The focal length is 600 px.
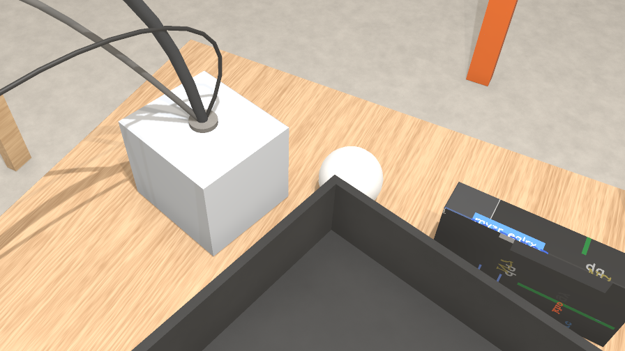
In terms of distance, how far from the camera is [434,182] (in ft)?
2.197

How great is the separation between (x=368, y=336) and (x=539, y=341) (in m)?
0.144

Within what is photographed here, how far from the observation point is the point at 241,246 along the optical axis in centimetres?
60.3

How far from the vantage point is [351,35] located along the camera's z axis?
237.4cm

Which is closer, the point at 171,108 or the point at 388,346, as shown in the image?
the point at 388,346

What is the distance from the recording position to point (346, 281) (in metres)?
0.577

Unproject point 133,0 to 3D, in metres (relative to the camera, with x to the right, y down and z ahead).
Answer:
(-0.128, -0.126, 0.432)

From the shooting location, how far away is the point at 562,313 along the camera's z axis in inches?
21.37

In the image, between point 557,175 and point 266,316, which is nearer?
point 266,316

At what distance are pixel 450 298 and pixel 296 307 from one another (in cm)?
14.0

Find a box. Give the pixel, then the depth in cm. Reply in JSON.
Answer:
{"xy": [538, 261], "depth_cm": 51.6}

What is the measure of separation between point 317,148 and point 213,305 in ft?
0.849

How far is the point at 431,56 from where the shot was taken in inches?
90.60

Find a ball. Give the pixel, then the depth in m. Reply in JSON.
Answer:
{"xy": [354, 170], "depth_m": 0.592}

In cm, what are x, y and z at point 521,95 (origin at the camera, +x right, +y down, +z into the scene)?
(75.2, -28.7, 216.9)

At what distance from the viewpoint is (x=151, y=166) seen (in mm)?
570

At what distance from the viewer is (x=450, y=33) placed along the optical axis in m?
2.405

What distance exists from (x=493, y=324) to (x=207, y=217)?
0.268 meters

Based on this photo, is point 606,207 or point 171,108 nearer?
point 171,108
